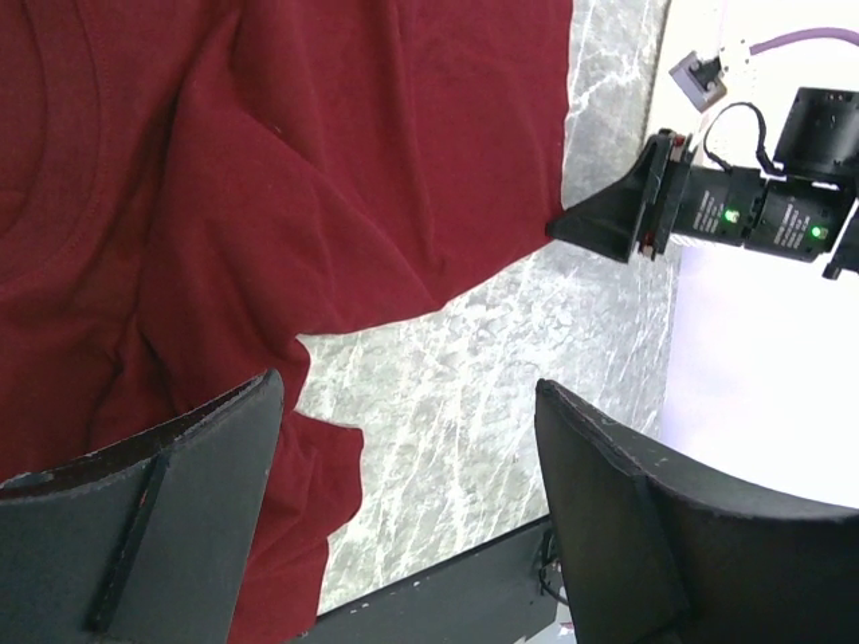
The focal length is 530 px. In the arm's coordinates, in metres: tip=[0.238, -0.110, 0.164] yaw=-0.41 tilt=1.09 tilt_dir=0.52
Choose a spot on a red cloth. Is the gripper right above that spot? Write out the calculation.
Red cloth: pixel (234, 177)
Spot straight below the gripper: (213, 348)
Gap right in the picture: about 0.010 m
Gap up in the picture: about 0.074 m
Picture right, in the arm's axes = (cos(yaw), sin(yaw)) = (cos(-0.41), sin(-0.41)) = (0.917, -0.399)
Picture up, in the arm's axes = (-sin(yaw), cos(yaw)) = (0.399, 0.917)
Move = gap right * picture right + gap up * picture up = 0.010 * (0.917, -0.399) + 0.074 * (0.399, 0.917) = (0.039, 0.064) m
Goal = tip + move = (0.238, -0.110) + (0.039, 0.064) = (0.277, -0.046) m
Distance to move = sqrt(0.039^2 + 0.064^2) = 0.075 m
Lined up (within 0.02 m)? 0.075 >= 0.02, so no
